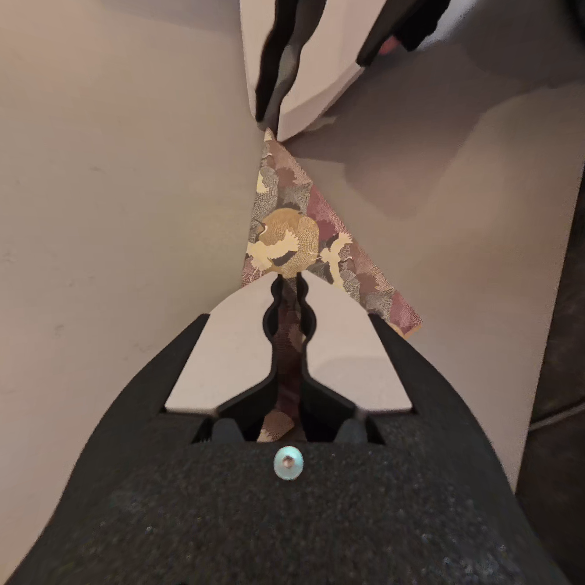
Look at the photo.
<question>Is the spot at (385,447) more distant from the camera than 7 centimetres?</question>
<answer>no</answer>
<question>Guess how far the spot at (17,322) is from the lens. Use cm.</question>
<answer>roughly 14.7 centimetres</answer>
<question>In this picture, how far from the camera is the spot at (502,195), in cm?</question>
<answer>roughly 14.9 centimetres</answer>
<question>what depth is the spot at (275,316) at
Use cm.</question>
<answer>roughly 10.2 centimetres</answer>
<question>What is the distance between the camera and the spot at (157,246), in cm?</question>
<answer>roughly 15.0 centimetres</answer>
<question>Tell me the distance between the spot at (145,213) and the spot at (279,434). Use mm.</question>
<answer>roughly 155 millimetres</answer>
